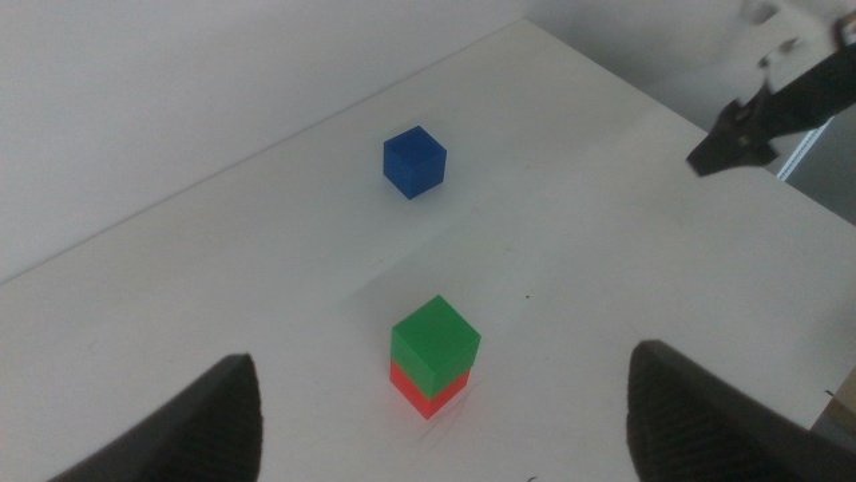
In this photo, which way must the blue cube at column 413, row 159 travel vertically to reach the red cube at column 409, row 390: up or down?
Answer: down
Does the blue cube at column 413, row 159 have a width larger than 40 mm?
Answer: yes
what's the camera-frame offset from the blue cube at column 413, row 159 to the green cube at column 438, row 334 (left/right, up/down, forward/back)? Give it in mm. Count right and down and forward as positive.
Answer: [+26, +167, -197]
